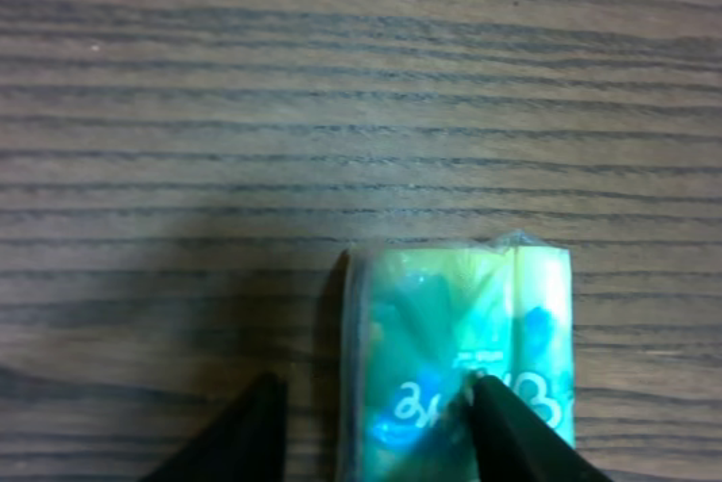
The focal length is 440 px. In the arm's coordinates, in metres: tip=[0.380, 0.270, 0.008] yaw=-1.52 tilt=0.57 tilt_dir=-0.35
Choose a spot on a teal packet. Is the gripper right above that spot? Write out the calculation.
Teal packet: at (459, 306)
Where the gripper would land: (390, 397)
Gap right in the image: about 0.011 m
Gap up in the image: about 0.020 m
Image right, in the arm's axes = (cos(yaw), sin(yaw)) = (cos(-1.52), sin(-1.52)) = (0.051, -0.999)
Image up, in the arm's axes = (-sin(yaw), cos(yaw)) = (0.999, 0.051)
Move = gap right * image right + gap up * image up = 0.011 * (0.051, -0.999) + 0.020 * (0.999, 0.051) = (0.021, -0.010) m
Goal = tip + move = (0.380, 0.270) + (0.021, -0.010) = (0.401, 0.260) m
Length of the move = sqrt(0.021^2 + (-0.010)^2) = 0.023 m
Lined up (within 0.02 m)? 0.023 >= 0.02, so no
